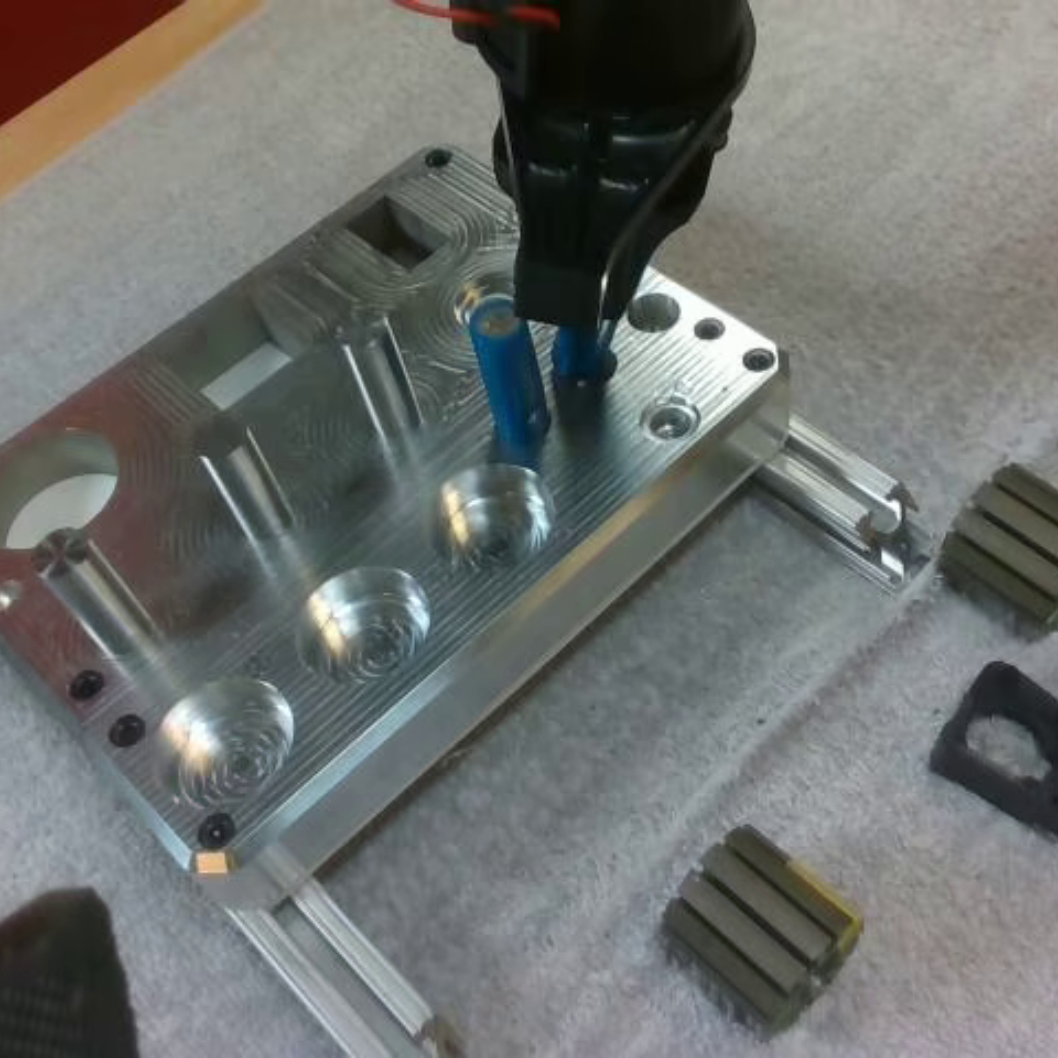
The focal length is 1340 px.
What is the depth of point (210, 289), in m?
0.547
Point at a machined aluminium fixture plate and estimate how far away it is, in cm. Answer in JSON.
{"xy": [303, 578], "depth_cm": 40.0}
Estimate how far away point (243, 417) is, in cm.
43.6
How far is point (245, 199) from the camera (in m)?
0.576
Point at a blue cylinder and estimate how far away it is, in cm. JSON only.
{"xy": [499, 331], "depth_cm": 38.5}
